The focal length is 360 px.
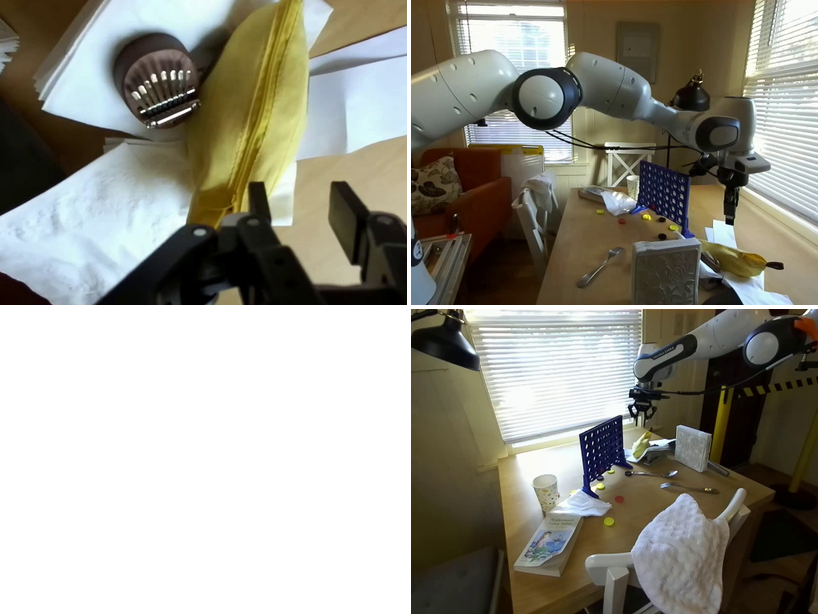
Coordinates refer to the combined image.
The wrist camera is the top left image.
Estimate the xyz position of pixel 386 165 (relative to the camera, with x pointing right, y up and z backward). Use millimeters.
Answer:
(182, -13, -345)

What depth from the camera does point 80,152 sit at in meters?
0.313

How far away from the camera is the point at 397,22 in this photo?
290 millimetres

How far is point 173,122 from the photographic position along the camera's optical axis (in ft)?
0.859

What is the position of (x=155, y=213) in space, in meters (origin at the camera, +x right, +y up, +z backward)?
(-0.040, -0.052, -0.310)

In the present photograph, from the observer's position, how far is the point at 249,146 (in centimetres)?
24.1

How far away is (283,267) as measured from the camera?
0.092m

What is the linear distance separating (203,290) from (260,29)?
178 mm

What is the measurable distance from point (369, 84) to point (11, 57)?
287 mm

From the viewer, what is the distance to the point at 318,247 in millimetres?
376

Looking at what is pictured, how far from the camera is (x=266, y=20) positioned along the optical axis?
237mm

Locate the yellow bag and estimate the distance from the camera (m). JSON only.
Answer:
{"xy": [248, 105], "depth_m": 0.235}

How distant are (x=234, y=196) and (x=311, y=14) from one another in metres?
0.153

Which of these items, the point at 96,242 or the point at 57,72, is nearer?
the point at 57,72

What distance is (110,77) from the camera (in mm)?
232

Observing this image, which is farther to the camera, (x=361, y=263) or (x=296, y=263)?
(x=361, y=263)

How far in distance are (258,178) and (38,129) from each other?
0.182m
